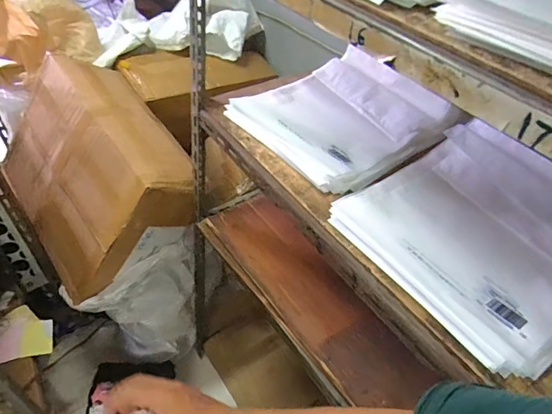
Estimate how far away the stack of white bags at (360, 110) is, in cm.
84.0
